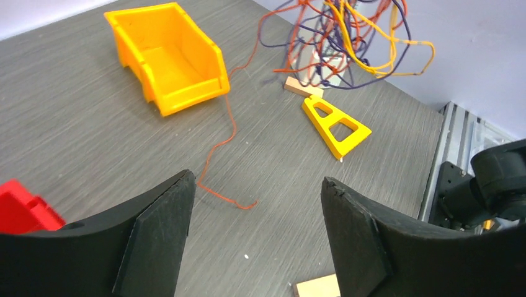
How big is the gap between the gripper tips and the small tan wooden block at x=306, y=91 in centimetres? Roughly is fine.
40 centimeters

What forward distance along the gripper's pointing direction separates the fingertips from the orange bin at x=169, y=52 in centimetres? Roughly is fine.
38 centimeters

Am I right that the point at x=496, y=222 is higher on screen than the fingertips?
no

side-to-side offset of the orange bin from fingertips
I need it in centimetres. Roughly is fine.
left: 17 centimeters

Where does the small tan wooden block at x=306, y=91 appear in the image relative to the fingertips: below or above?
above

